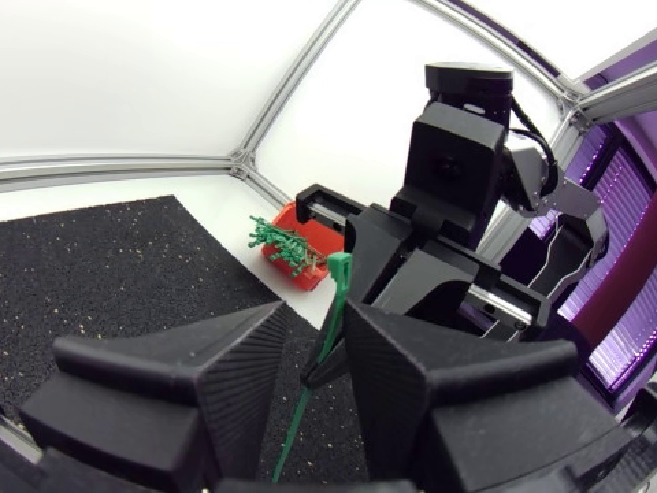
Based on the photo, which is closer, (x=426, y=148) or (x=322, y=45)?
(x=426, y=148)

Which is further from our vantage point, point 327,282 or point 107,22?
point 327,282

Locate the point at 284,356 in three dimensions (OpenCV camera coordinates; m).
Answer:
(-0.062, 0.157, 0.419)

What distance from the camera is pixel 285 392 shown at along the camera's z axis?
1.210ft

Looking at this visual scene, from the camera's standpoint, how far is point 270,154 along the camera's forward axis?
0.890 meters

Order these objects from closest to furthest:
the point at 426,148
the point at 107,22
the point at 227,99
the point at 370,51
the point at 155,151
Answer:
1. the point at 426,148
2. the point at 107,22
3. the point at 155,151
4. the point at 227,99
5. the point at 370,51

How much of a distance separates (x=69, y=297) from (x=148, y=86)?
40.8 cm

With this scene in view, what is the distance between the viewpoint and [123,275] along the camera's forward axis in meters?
0.338

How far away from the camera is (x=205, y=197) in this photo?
67.0 centimetres

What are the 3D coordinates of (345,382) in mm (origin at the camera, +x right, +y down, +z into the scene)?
(28, 212, 451)

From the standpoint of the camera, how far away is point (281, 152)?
880mm

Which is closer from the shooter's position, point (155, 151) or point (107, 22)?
point (107, 22)

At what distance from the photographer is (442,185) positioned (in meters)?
0.149

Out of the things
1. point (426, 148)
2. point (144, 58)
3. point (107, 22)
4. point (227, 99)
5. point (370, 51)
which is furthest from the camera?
point (370, 51)

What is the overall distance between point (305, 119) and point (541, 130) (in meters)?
0.674

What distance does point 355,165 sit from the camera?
82.8cm

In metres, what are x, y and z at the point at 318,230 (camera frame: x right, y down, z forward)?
(-0.024, -0.037, 0.728)

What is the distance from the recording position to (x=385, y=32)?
712 millimetres

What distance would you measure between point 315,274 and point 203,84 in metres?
0.474

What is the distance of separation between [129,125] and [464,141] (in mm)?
596

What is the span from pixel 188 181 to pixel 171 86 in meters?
0.238

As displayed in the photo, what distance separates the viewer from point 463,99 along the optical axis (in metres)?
0.165

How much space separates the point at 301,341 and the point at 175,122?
52.6 centimetres
